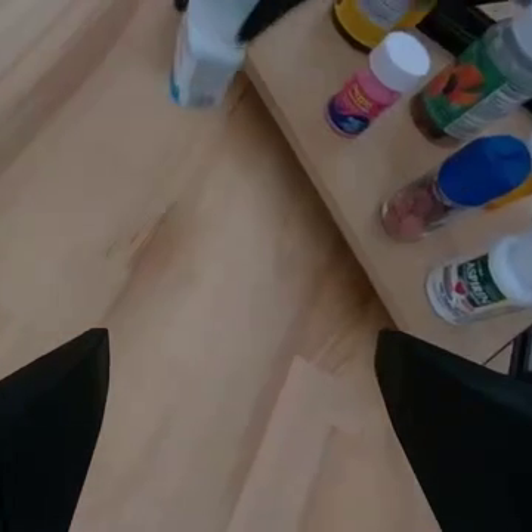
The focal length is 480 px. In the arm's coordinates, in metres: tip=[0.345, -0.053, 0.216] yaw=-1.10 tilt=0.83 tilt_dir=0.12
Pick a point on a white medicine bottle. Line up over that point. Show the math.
White medicine bottle: at (206, 62)
Going straight down, the gripper lands at: (97, 435)
Offset right in the picture ≈ 0.031 m
Offset up in the picture ≈ 0.210 m
Picture right, in the arm's axes = (cos(yaw), sin(yaw)) = (cos(-1.10), sin(-1.10)) = (0.454, -0.891)
Picture up, in the arm's axes = (-sin(yaw), cos(yaw)) = (0.891, 0.454)
Move = offset right × picture right + offset up × picture up = 0.031 × (0.454, -0.891) + 0.210 × (0.891, 0.454) = (0.201, 0.068) m
Goal = tip + move = (0.345, -0.053) + (0.201, 0.068) = (0.546, 0.015) m
Distance to move = √(0.201² + 0.068²) = 0.212 m
Lined up before the move (within 0.02 m)? 0.212 ≥ 0.02, so no
